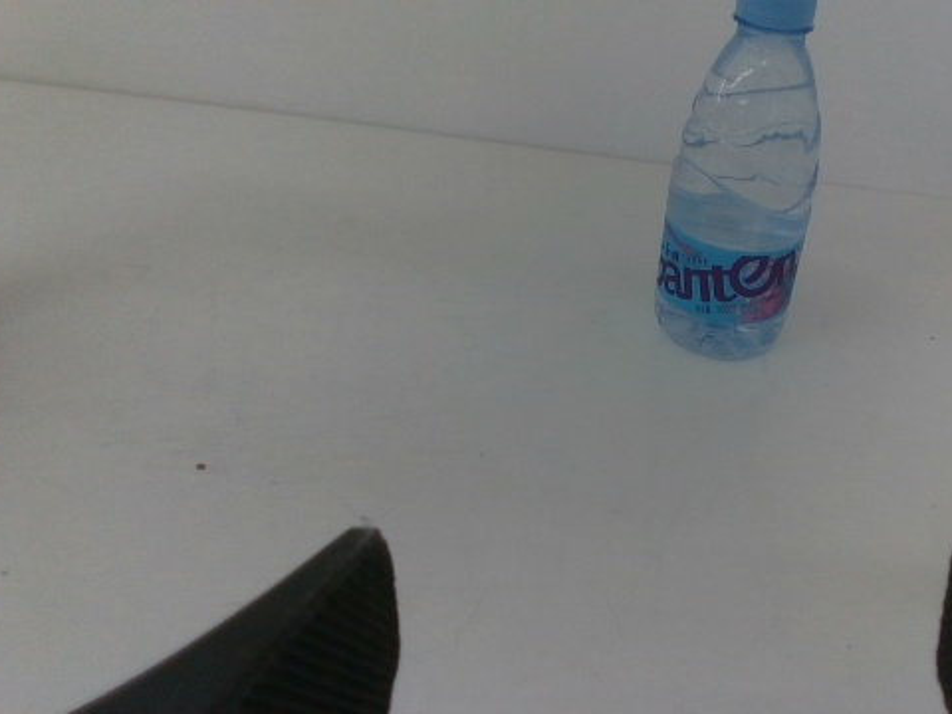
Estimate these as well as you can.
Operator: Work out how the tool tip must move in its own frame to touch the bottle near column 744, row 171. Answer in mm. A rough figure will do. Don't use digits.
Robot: Forty-six millimetres right, sixteen millimetres up, two hundred eighty-nine millimetres forward
